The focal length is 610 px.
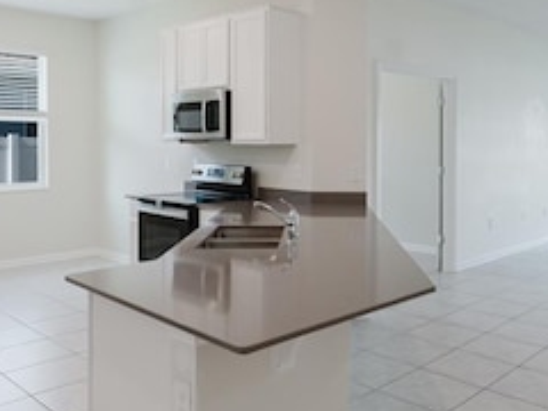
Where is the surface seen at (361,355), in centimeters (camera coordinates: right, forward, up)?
(59, 399, -94)

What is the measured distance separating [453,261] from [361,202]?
6.42 ft

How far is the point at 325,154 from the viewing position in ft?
15.0

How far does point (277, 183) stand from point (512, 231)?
357cm

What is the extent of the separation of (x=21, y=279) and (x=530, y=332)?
4.60 metres

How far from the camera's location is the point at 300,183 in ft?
15.3

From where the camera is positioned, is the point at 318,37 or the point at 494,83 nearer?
the point at 318,37

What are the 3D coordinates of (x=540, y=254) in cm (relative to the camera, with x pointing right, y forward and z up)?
(315, 695, -55)

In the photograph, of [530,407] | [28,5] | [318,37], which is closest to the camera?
[530,407]

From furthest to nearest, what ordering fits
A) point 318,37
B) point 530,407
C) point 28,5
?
point 28,5 > point 318,37 > point 530,407

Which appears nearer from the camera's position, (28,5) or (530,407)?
(530,407)

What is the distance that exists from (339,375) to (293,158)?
2651mm

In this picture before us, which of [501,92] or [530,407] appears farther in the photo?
[501,92]

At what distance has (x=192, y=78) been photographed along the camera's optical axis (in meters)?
5.13

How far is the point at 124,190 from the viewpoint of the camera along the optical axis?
6.83m

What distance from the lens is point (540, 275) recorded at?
5955 mm

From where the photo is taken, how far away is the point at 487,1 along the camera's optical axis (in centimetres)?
550

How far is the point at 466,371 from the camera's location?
3636 mm

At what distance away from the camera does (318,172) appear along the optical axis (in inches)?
180

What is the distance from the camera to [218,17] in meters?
4.83

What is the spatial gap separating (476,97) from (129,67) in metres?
3.72

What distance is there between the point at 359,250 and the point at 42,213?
513cm

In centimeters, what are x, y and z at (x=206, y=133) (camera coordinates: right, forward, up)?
(-50, 484, 59)
